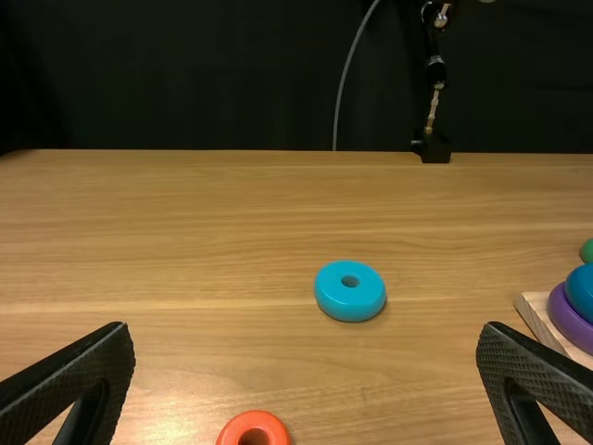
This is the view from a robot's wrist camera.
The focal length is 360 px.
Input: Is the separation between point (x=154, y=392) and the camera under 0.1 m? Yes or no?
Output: no
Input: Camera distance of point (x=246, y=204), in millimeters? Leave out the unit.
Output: 455
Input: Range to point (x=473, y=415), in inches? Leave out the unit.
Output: 9.2
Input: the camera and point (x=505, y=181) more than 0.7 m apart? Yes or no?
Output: no
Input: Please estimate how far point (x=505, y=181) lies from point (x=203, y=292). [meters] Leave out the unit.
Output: 0.469
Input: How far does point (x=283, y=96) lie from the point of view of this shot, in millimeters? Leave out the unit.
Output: 629
